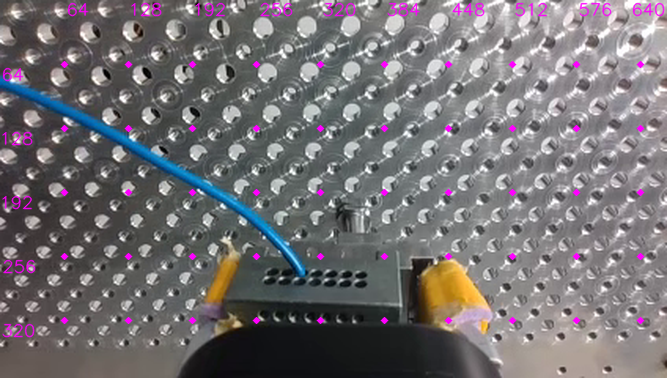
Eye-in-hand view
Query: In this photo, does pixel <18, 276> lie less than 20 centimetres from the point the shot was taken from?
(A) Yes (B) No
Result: B
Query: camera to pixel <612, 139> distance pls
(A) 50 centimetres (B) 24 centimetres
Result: B
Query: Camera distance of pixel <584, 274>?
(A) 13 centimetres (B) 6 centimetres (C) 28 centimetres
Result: C
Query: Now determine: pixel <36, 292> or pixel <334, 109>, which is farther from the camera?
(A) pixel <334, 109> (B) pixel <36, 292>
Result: B
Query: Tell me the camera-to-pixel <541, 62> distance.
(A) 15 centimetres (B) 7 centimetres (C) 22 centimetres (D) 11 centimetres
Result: C
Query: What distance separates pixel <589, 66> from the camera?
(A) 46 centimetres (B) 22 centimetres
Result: B
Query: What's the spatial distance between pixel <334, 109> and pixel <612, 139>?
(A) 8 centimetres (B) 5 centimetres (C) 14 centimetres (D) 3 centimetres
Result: C
